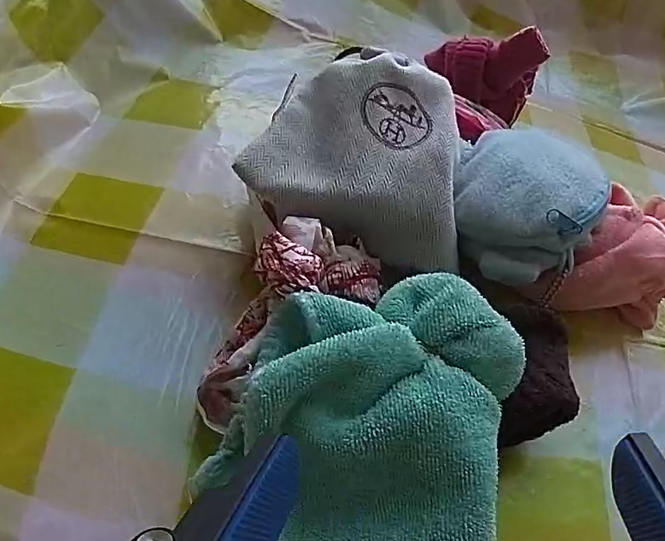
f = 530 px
Question: How far into the scene is the surface at column 124, row 426, counting from the camera in meters? Tell me briefly.
Answer: 0.182 metres or so.

Question: Compare the surface at column 573, row 167 with the surface at column 552, row 451: which one is closer to the camera? Tell me briefly.
Answer: The surface at column 552, row 451, by the look of it.

Question: Between the surface at column 552, row 451 and the surface at column 662, row 247, what's the distance in meters? Tell me briefly.
Answer: roughly 0.120 metres

Question: Which of the surface at column 478, row 239 and the surface at column 98, row 14 is at the front, depth-wise? Tell me briefly.
Answer: The surface at column 478, row 239 is in front.

Question: So how far away from us is the surface at column 562, row 288 in this picture in meters? Tell me briefly.
Answer: Depth: 0.232 metres.

Question: depth of the surface at column 662, row 247
Answer in meters. Tell me briefly.
Answer: Roughly 0.227 metres.

